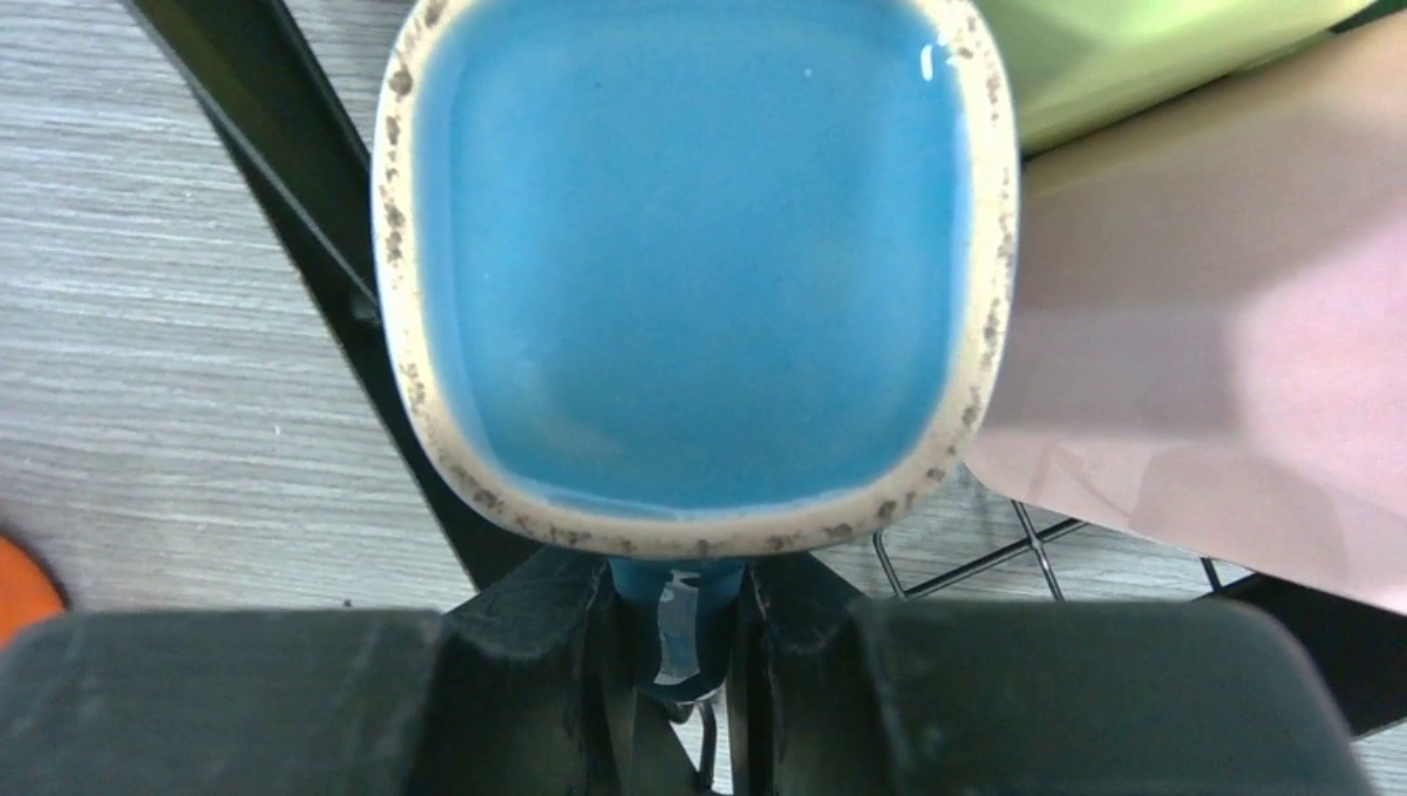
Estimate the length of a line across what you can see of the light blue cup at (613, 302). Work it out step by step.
Actual size ≈ 6.5 cm
Opposite edges: (384, 302), (1007, 302)
Apparent size = 1007 - 384 = 623 px
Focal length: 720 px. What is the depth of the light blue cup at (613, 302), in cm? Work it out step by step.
Depth = focal length · actual size / apparent size = 720 · 6.5 / 623 = 7.5 cm
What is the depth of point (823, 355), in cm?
7.4
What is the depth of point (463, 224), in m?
0.076
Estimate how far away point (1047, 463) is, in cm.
12.1
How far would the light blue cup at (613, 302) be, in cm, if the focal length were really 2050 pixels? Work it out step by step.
Depth = focal length · actual size / apparent size = 2050 · 6.5 / 623 = 21.4 cm
